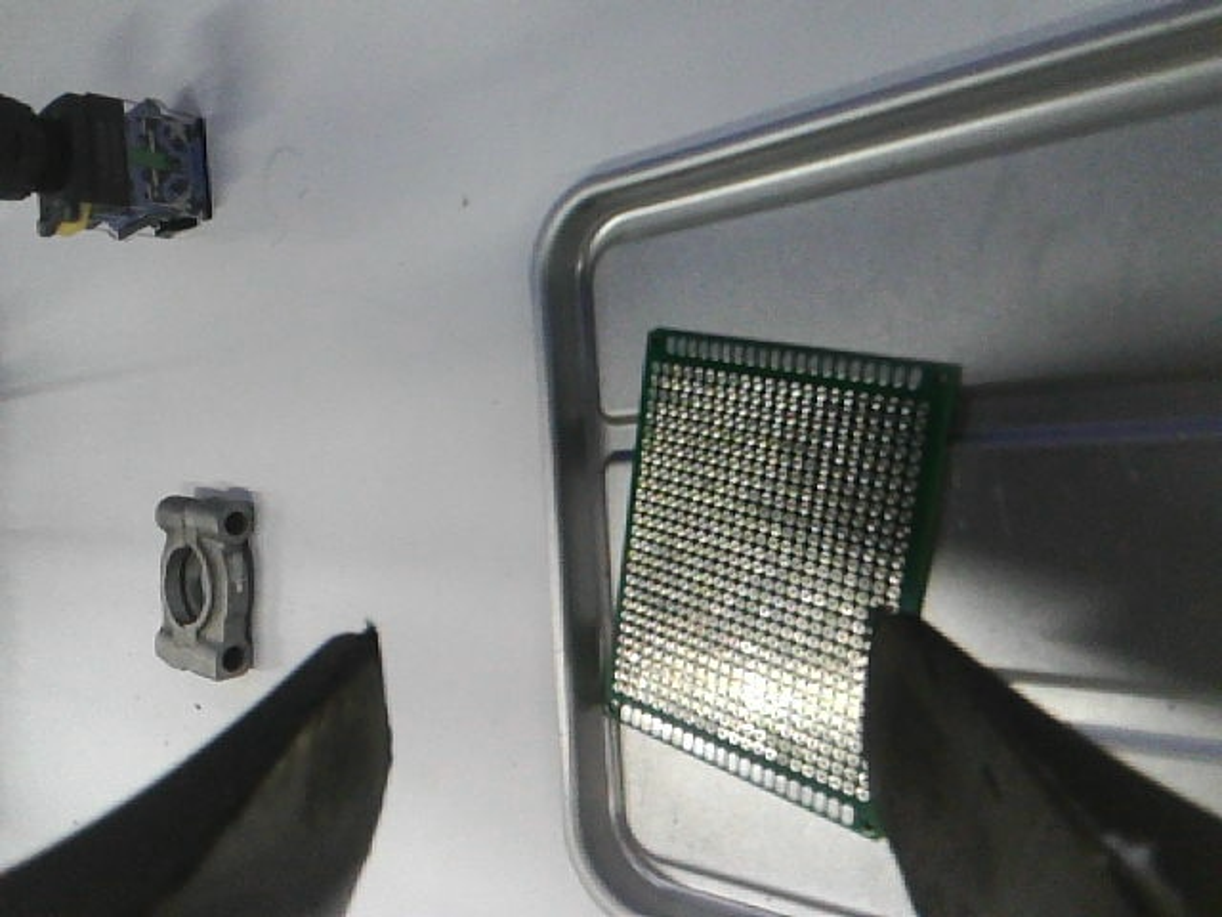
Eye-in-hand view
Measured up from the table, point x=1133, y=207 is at 0 cm.
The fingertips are 6 cm off the table.
